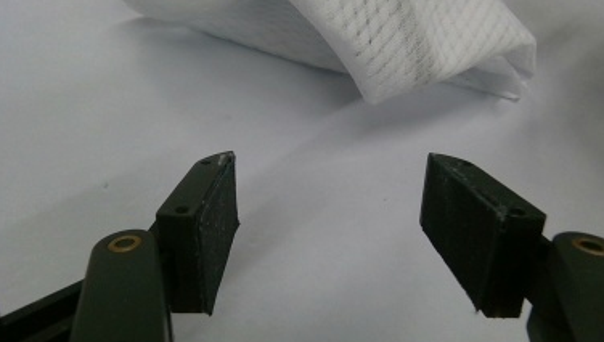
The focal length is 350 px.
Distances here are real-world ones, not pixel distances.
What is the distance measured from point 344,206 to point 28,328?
11.6 centimetres

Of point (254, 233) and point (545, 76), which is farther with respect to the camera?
point (545, 76)

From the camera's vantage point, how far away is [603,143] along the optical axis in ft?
0.733

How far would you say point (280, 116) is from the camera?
0.165 m

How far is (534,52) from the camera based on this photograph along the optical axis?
191 mm

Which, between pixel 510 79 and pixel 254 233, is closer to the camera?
pixel 254 233

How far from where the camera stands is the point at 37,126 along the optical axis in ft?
0.436

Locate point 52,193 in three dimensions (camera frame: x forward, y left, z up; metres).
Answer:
(0.124, 0.091, -0.008)

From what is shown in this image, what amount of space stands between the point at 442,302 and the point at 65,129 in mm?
169

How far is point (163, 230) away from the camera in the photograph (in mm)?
69

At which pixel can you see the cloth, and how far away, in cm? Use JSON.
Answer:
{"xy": [405, 36], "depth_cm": 14.4}

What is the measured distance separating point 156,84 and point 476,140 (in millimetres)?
168

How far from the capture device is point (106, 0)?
0.168 meters

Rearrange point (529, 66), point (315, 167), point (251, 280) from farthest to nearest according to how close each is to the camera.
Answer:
point (529, 66) > point (315, 167) > point (251, 280)

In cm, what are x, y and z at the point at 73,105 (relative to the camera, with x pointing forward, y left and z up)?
(14.0, 9.5, 2.7)

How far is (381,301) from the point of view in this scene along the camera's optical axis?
13.8cm

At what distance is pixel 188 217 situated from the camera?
0.223 feet

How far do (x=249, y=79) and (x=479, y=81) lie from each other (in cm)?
13.7
